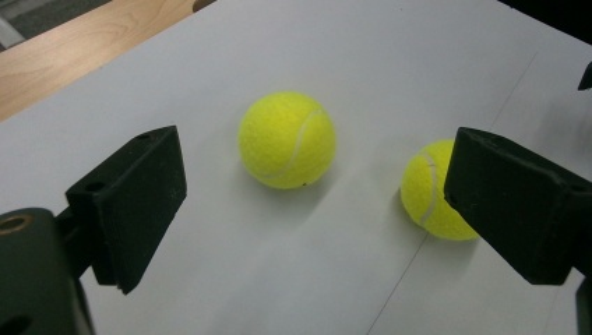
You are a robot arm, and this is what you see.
> At what distance from the camera does the spot at (x=91, y=285) appear?
Roughly 0.183 m.
> If you measured from the camera, would the spot at (x=218, y=41) or the spot at (x=282, y=239) be closer?
The spot at (x=282, y=239).
> Which one is farther, camera-wise: the spot at (x=254, y=46) or the spot at (x=493, y=264)?
The spot at (x=254, y=46).
> Could you work out the distance between the spot at (x=282, y=239) and the spot at (x=73, y=95)?
Roughly 0.211 m.
> Which is closer to where the photo was taken from, the spot at (x=73, y=95) or the spot at (x=261, y=235)?
The spot at (x=261, y=235).
> How far are the spot at (x=218, y=41) and the spot at (x=254, y=46) from each other?
Roughly 0.036 m.
